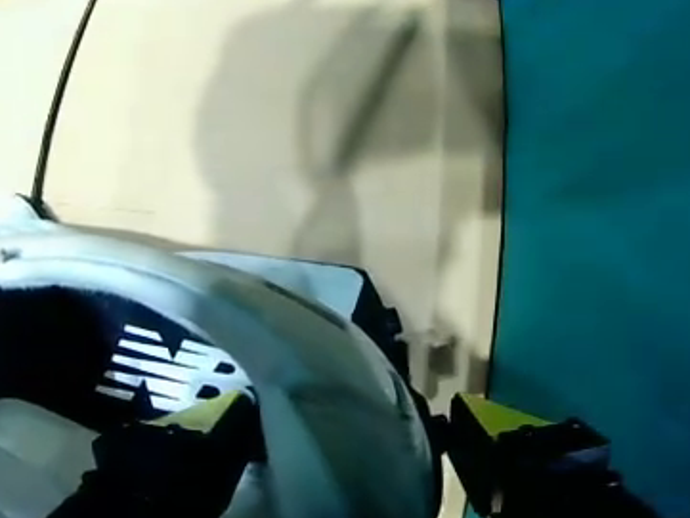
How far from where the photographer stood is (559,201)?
0.406 feet

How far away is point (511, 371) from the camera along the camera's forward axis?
144 mm

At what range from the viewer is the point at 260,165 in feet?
0.520

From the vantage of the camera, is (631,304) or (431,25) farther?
(431,25)

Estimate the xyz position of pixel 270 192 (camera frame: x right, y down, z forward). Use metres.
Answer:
(-0.030, -0.027, 0.158)

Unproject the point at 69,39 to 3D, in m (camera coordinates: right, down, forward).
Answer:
(-0.146, -0.112, 0.151)

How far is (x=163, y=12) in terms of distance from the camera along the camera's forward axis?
0.517ft

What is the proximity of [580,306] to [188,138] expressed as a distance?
16.0 centimetres

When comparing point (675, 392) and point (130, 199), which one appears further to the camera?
point (130, 199)

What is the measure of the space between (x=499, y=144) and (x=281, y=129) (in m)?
0.096

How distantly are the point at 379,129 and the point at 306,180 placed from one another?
0.124 feet

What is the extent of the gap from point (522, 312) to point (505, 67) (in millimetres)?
115

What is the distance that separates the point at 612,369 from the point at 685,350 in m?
0.026

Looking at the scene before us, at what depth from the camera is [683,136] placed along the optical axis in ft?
0.218

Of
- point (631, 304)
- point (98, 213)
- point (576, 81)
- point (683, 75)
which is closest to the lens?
point (683, 75)

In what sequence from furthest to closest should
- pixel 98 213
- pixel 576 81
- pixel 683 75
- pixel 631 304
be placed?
1. pixel 98 213
2. pixel 576 81
3. pixel 631 304
4. pixel 683 75

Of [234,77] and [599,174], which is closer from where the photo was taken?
[599,174]

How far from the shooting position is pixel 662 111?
0.240 feet

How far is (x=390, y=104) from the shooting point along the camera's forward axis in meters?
0.164

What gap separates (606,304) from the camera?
94 mm

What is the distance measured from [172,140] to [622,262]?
0.555 feet

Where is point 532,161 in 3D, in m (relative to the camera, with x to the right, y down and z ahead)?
(0.073, -0.038, 0.143)

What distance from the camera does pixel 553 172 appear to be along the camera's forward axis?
5.03 inches
